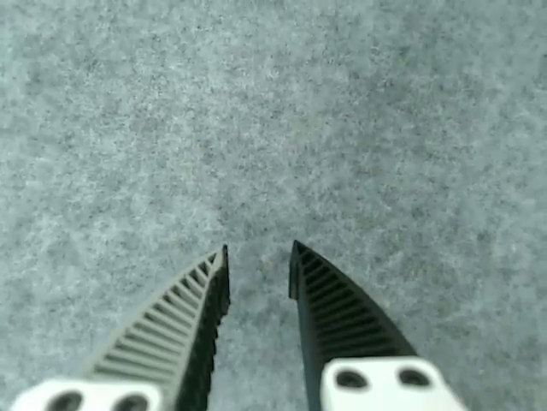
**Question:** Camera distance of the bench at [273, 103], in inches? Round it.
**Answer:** Approximately 6 inches.

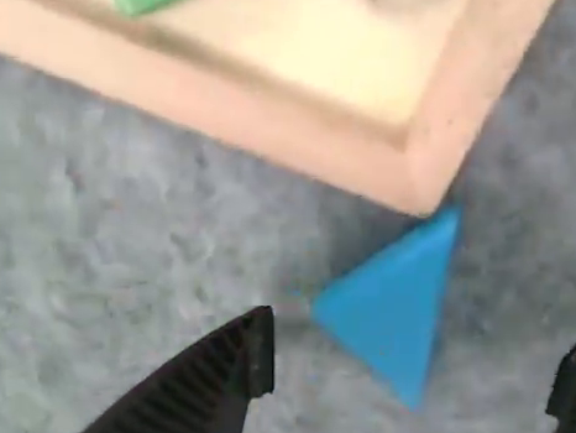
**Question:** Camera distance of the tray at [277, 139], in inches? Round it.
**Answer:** Approximately 4 inches.

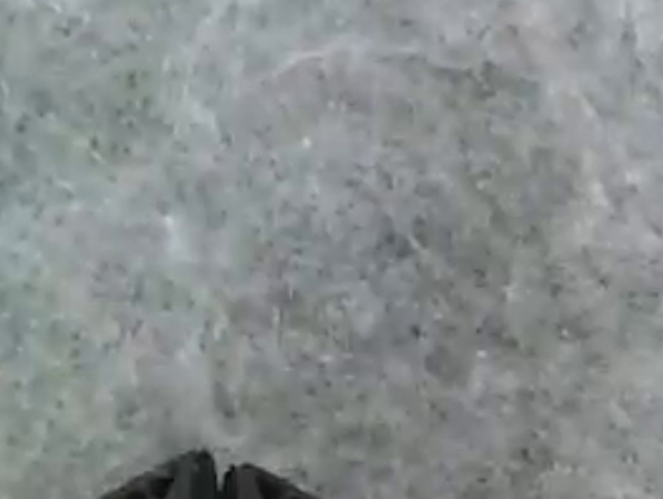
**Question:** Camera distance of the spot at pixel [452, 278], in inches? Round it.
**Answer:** Approximately 7 inches.

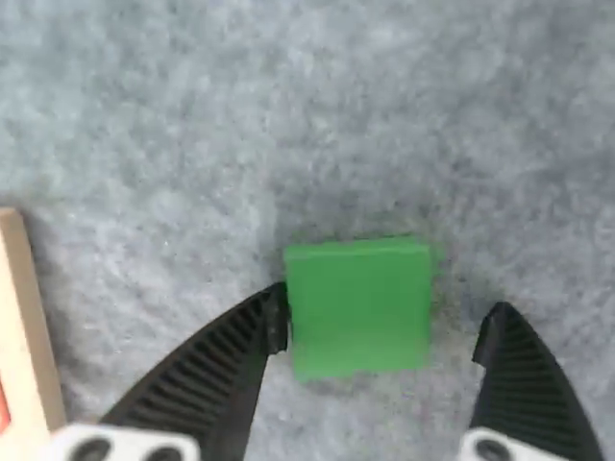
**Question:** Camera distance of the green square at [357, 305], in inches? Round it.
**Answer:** Approximately 5 inches.

